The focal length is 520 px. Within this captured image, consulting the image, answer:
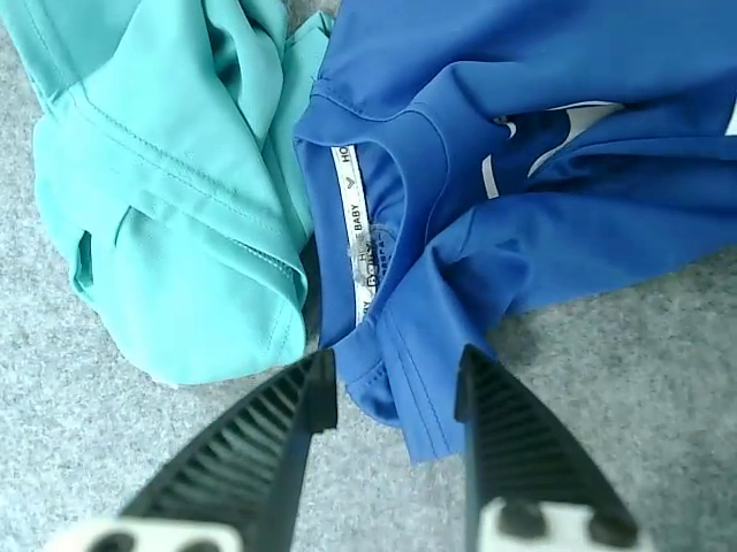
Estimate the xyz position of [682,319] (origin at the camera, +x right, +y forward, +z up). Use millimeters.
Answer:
(137, 226, -18)

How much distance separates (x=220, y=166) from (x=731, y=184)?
0.678 ft

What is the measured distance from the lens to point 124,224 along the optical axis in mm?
232

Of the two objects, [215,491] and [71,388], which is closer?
[215,491]

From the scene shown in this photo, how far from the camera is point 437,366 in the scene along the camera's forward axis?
0.19 m

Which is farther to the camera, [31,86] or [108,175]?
[31,86]

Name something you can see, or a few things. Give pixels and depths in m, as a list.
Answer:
- teal shirt [173,207]: 0.223 m

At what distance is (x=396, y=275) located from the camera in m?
0.21

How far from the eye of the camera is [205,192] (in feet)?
0.73

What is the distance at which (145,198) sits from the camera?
22.1 cm

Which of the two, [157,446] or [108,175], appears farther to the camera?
[157,446]

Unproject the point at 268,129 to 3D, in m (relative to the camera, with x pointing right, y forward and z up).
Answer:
(-0.045, 0.243, 0.069)

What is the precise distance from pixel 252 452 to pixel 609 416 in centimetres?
19.5

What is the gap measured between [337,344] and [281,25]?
0.467 feet

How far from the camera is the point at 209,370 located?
9.72 inches

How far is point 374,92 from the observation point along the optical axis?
217mm

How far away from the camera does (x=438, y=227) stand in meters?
0.22
